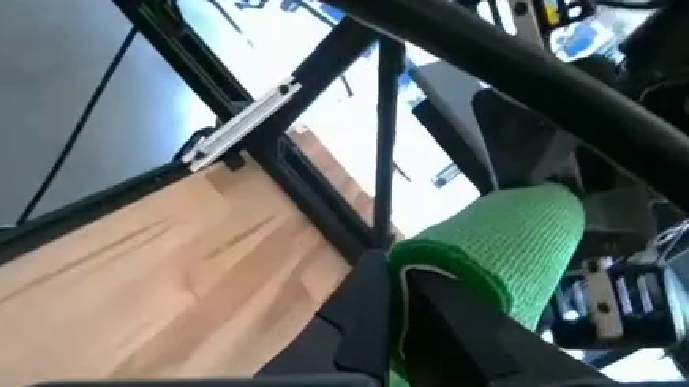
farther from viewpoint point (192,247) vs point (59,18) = Point (59,18).
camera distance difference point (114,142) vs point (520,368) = 60.2 in.
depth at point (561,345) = 9.5 in.
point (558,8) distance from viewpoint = 8.9 in.
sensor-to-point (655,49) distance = 10.0 in.
